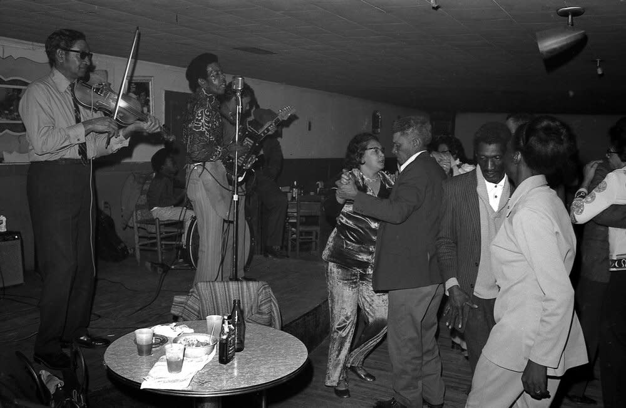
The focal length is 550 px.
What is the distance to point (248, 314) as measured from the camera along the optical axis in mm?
3377

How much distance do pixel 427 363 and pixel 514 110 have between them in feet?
51.1

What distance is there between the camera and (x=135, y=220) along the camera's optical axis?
7.34 m

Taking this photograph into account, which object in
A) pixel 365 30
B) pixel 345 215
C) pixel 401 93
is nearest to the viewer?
pixel 345 215

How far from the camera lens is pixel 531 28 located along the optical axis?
5449 mm

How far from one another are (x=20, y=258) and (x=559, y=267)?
5652 millimetres

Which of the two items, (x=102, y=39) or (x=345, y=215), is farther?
(x=102, y=39)

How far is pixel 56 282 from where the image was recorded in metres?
3.66

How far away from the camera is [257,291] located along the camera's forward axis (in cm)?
340

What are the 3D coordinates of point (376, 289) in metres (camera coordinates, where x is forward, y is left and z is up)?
(3.46, -0.40, -0.54)

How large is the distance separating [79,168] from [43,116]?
406 mm

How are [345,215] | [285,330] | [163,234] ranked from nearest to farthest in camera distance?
[345,215]
[285,330]
[163,234]

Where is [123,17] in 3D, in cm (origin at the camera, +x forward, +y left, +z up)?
(516, 177, 174)

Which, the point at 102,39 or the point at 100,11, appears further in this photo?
the point at 102,39

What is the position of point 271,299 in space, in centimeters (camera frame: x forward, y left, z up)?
(340, 26, -59)

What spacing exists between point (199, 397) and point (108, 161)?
625 cm

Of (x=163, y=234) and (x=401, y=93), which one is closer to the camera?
(x=163, y=234)

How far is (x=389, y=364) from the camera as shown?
486 centimetres

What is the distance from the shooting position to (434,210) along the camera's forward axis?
3.42 metres

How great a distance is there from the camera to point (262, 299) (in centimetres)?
339

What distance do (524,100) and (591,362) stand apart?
10.7 m

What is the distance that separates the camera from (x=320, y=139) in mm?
13148

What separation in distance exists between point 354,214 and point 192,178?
4.87 ft
